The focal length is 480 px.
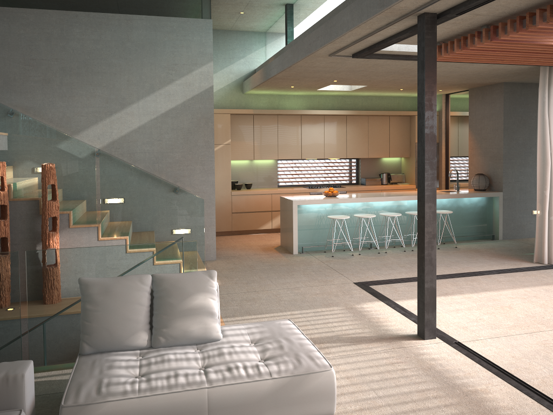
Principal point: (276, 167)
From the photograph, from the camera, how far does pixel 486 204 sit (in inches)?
357

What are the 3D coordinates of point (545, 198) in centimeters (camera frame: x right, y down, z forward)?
(397, 46, 705)

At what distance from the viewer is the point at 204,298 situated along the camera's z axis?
134 inches

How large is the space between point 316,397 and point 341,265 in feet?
14.2

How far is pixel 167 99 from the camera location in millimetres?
7321

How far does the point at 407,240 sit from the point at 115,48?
580 centimetres

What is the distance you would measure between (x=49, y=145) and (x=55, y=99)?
150cm

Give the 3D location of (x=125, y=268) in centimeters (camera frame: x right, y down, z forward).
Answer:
(-125, 83, 393)

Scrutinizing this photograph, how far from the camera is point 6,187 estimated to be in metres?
5.38

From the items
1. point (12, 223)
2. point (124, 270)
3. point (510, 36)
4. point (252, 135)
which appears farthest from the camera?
point (252, 135)

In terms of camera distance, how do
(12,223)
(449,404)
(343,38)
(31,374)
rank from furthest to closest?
1. (12,223)
2. (343,38)
3. (449,404)
4. (31,374)

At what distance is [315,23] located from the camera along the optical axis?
6686 mm

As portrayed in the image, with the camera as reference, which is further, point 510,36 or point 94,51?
point 94,51

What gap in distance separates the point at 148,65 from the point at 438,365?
5.64 m

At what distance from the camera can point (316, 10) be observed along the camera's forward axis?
7.27m

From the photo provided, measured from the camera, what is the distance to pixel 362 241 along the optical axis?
7875 millimetres

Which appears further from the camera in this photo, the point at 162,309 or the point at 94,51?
the point at 94,51

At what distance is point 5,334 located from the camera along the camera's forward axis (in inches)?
146

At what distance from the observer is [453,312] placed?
16.8ft

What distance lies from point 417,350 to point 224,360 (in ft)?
6.27

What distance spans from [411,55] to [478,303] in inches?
123

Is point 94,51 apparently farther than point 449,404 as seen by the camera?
Yes

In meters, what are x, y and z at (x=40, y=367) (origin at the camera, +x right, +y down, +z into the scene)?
(-1.87, 1.59, 3.79)
